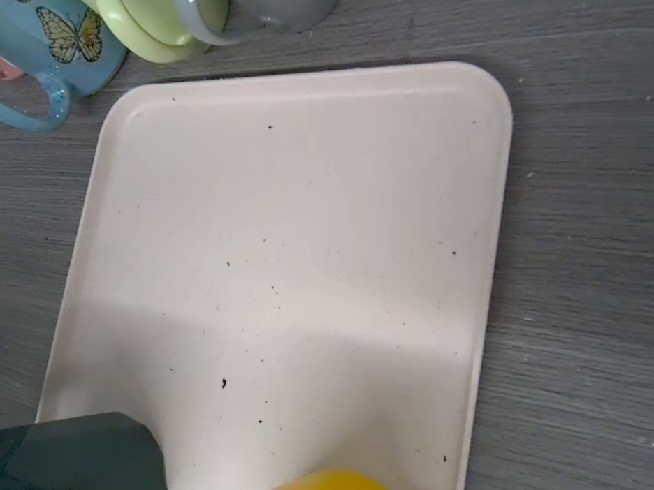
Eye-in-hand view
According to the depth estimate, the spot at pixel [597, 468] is 0.20 metres from the camera.
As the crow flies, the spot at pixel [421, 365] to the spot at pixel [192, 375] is 0.14 metres.
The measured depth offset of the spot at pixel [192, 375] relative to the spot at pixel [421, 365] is 0.05 metres.
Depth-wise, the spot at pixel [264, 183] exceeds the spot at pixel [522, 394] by 0.07 metres.
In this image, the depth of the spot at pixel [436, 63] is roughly 0.27 metres.
